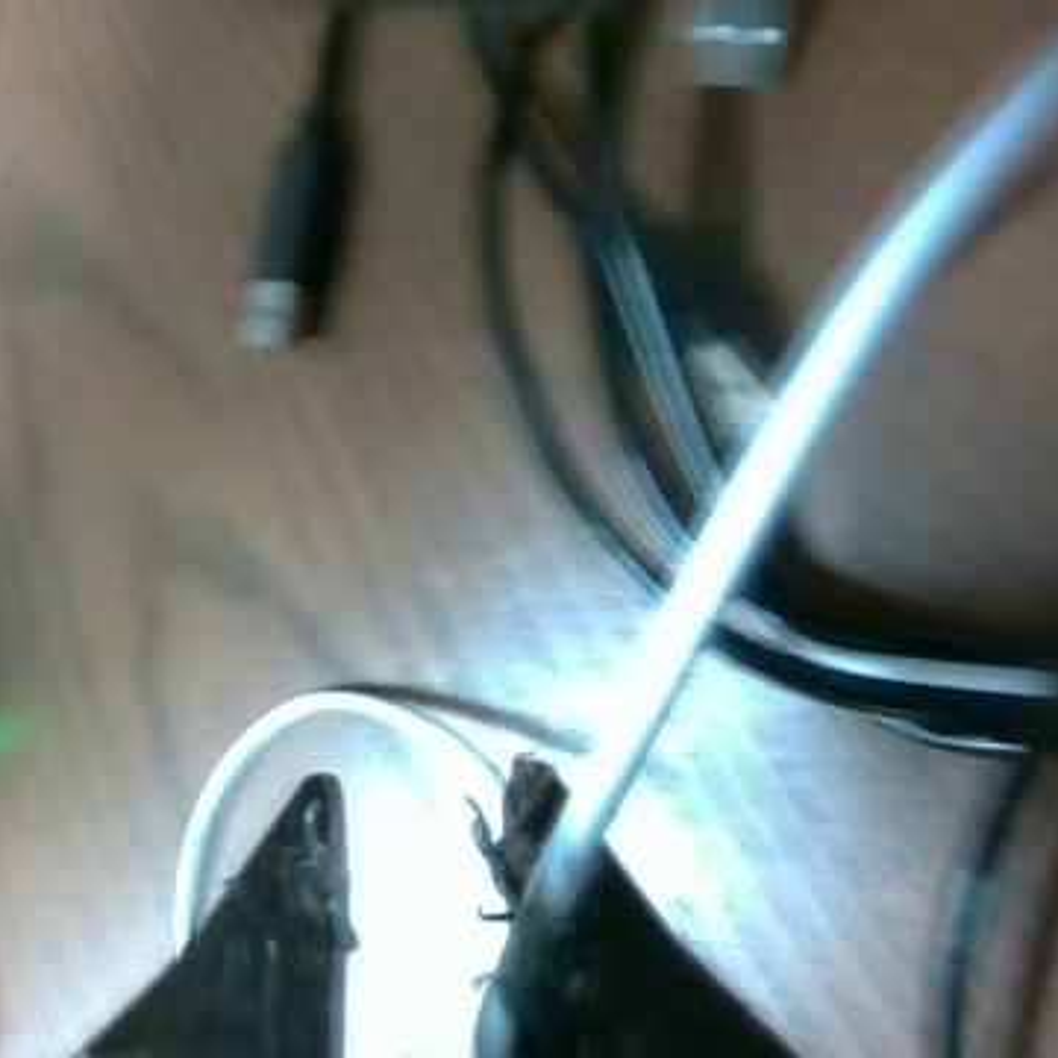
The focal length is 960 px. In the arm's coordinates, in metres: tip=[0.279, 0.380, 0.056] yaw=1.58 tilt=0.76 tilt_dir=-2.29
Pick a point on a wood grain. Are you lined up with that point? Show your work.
Wood grain: pixel (139, 530)
Going straight down, the gripper lands at: (635, 773)
Error right in the image ≈ -0.119 m
Error up in the image ≈ 0.040 m
Image right, in the arm's axes = (cos(yaw), sin(yaw)) = (cos(1.58), sin(1.58)) = (-0.009, 1.000)
Image up, in the arm's axes = (-sin(yaw), cos(yaw)) = (-1.000, -0.009)
Move = error right * image right + error up * image up = -0.119 * (-0.009, 1.000) + 0.040 * (-1.000, -0.009) = (-0.039, -0.119) m
New position = tip + move = (0.279, 0.380) + (-0.039, -0.119) = (0.240, 0.261) m
Distance to move = sqrt((-0.039)^2 + (-0.119)^2) = 0.125 m
Lined up (within 0.02 m)? 0.125 >= 0.02, so no
